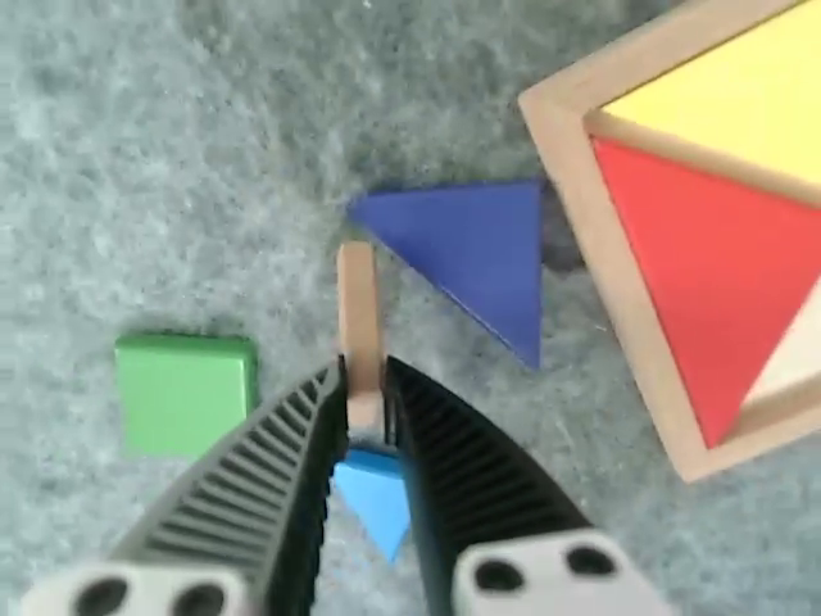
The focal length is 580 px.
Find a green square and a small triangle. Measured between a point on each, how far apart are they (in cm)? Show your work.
Green square: at (186, 388), depth ≈ 14.5 cm
Small triangle: at (471, 238), depth ≈ 12.5 cm
Offset in the image plane ≈ 7.7 cm
Depth offset = 14.5 − 12.5 = 2.0 cm
Straight-line distance = √(offset in the image plane² + depth offset²) = √(7.7² + 2.0²) = 8.0 cm
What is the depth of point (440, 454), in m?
0.097
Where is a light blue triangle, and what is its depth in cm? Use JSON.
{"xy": [368, 478], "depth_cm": 15.7}
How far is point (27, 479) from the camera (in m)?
0.170
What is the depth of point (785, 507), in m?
0.175
